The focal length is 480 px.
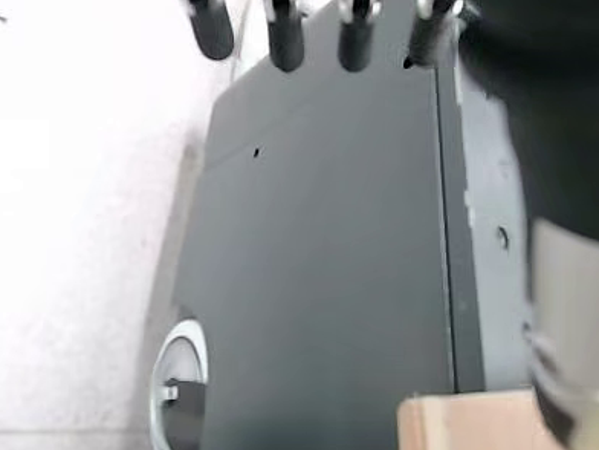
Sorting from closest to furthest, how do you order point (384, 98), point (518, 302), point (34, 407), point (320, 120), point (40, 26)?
point (518, 302)
point (384, 98)
point (320, 120)
point (34, 407)
point (40, 26)

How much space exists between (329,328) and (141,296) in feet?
1.129

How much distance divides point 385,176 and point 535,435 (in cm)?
19.3

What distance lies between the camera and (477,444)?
0.144 m

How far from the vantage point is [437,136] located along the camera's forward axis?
0.273 meters

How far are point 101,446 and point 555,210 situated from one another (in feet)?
1.835

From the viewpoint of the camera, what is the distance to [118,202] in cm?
59.6

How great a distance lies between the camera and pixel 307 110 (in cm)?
41.4

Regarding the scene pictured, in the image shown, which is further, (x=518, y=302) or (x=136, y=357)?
(x=136, y=357)

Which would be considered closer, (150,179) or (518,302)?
(518,302)

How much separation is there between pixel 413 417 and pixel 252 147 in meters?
0.359

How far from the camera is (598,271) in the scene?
6.3 cm

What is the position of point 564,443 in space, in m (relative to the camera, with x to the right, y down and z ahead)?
(0.050, 0.041, 0.086)

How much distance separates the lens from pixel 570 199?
60mm

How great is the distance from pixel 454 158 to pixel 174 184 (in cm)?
46.2

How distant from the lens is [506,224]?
25.8 cm

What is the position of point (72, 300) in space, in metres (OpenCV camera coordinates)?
(-0.238, 0.080, 0.538)

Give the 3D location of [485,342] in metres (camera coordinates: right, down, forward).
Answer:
(0.086, 0.054, 0.215)

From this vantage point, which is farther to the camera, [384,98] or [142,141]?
[142,141]

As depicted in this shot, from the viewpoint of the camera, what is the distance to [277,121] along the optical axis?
457 millimetres

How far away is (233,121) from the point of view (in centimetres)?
55.1

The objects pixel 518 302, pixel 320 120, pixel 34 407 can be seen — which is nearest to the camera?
pixel 518 302

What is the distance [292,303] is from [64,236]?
0.327m
